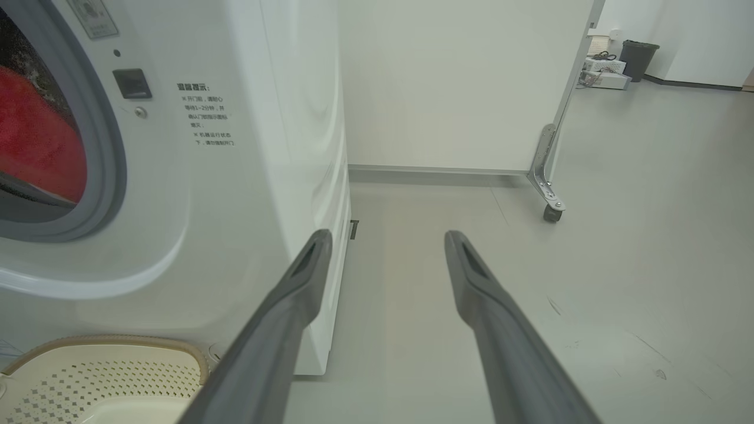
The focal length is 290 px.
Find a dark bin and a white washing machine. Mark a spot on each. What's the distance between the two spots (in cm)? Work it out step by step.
Dark bin: pixel (637, 53), depth ≈ 210.8 cm
White washing machine: pixel (158, 225), depth ≈ 27.2 cm
Gap across the image ≈ 251.4 cm
Depth gap = 210.8 - 27.2 = 183.6 cm
Distance = √(gap across the image² + depth gap²) = √(251.4² + 183.6²) = 311.3 cm
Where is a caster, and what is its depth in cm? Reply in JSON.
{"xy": [554, 214], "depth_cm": 76.5}
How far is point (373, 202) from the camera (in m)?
0.843
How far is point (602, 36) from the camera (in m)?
2.270
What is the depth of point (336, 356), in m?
0.481
